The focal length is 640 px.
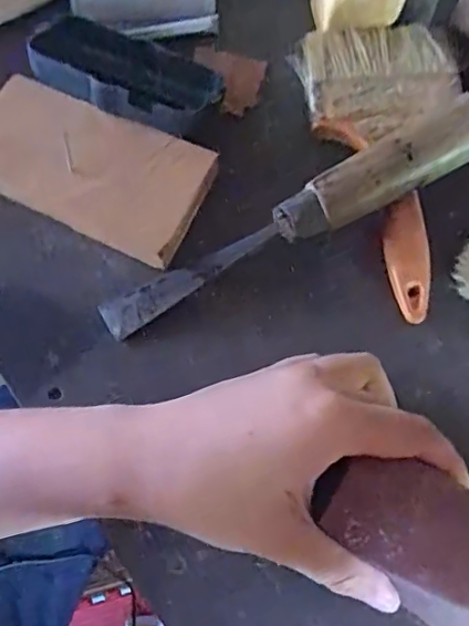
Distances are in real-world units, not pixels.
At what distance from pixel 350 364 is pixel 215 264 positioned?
3.65 inches

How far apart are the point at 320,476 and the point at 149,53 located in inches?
11.02

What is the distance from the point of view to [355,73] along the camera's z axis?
1.337ft

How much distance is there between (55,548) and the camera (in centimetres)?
47.9

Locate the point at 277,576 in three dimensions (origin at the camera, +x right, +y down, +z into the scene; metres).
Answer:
(0.021, 0.128, 0.293)

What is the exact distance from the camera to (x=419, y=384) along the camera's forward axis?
1.150 ft

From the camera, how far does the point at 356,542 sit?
0.851 feet

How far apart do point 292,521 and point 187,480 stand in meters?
0.049

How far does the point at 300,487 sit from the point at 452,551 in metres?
0.070

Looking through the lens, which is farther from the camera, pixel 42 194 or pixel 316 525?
pixel 42 194

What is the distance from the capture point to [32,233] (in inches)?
14.52

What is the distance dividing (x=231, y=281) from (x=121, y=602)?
60.0 centimetres

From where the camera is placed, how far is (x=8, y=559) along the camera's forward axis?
17.73 inches

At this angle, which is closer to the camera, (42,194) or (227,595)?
(227,595)

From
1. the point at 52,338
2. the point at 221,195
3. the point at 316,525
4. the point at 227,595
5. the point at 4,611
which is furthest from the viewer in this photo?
the point at 4,611

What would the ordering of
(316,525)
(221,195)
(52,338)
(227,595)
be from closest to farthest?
(316,525)
(227,595)
(52,338)
(221,195)

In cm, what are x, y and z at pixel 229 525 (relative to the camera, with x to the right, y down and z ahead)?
(-0.2, 9.1, 26.1)

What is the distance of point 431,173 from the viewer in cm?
35.7

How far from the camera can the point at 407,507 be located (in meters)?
0.265

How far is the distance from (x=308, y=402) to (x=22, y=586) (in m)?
0.326

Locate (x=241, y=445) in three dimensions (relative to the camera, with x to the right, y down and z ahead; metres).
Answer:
(0.003, 0.055, 0.256)

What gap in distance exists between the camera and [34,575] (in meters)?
0.465

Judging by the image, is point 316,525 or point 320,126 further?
point 320,126
